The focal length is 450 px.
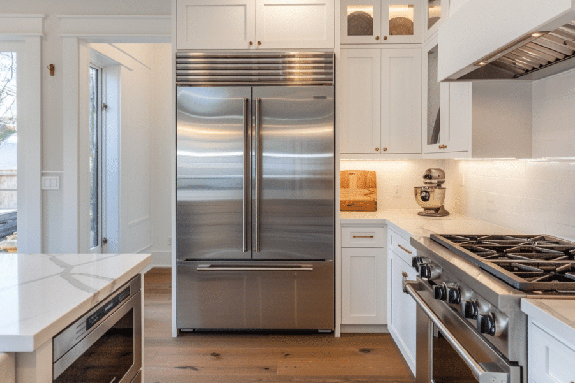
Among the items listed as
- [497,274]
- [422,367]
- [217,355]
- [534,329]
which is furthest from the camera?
[217,355]

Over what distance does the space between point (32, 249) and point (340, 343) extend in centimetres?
245

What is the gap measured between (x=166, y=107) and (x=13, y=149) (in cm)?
217

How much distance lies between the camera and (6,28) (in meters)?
3.38

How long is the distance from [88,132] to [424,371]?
2984mm

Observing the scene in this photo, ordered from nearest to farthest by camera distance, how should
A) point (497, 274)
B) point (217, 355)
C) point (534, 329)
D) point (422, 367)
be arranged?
point (534, 329), point (497, 274), point (422, 367), point (217, 355)

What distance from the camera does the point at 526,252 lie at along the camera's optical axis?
6.14ft

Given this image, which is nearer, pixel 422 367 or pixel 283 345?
pixel 422 367

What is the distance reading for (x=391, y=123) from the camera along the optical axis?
133 inches

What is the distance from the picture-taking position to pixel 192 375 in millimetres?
2619

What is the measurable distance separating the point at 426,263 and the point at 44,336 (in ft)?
5.07

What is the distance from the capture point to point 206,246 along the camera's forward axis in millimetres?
3155

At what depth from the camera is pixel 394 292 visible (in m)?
3.00

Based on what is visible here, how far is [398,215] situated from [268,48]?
4.95 feet

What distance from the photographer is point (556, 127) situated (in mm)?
2169

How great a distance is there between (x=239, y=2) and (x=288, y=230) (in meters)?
1.61

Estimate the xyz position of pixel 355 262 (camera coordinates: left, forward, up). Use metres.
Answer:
(-0.49, 3.21, -0.51)

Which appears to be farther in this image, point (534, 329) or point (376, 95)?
point (376, 95)

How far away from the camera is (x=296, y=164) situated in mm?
3133

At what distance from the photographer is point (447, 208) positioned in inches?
140

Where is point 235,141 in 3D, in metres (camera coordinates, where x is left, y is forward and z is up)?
(0.36, 3.11, 0.34)

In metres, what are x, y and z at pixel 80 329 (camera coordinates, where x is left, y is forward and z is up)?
(0.57, 1.22, -0.38)

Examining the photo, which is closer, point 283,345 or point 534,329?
point 534,329
